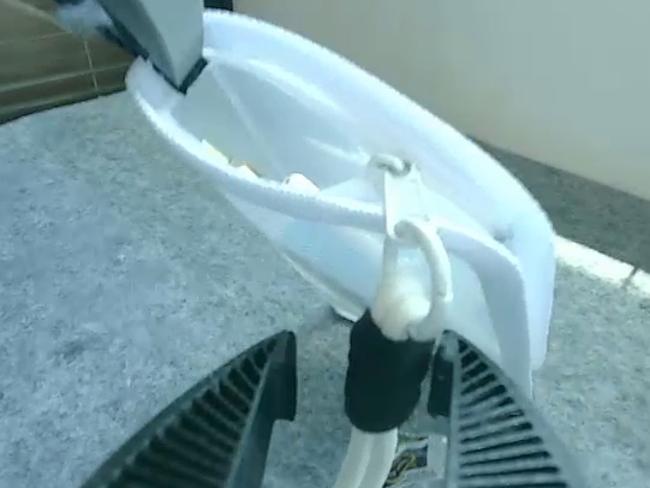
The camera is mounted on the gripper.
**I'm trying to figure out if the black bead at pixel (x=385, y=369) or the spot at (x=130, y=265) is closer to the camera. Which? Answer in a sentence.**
The black bead at pixel (x=385, y=369) is the nearer one.

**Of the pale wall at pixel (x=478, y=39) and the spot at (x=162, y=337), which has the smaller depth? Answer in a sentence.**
I'd say the spot at (x=162, y=337).

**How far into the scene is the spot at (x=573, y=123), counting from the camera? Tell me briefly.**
Maybe 45.0 cm.

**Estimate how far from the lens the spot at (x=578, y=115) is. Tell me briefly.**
About 44.4 cm from the camera.

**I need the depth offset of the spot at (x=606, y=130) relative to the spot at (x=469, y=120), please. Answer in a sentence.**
I'd say -9.0 cm.

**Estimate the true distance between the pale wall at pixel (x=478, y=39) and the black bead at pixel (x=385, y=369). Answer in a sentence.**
It comes to 44.2 cm.

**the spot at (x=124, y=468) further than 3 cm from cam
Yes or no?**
Yes

